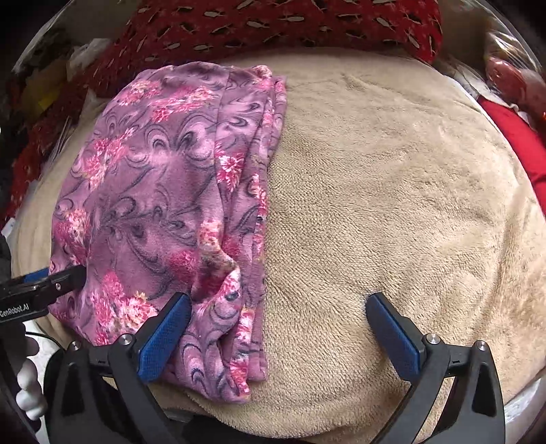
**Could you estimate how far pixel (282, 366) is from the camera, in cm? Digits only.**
9.1

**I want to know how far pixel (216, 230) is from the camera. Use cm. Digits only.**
11.0

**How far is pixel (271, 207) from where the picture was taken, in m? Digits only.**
0.138

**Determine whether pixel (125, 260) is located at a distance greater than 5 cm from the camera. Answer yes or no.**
Yes

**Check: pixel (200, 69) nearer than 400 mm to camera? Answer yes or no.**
Yes

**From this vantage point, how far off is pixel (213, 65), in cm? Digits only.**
18.5

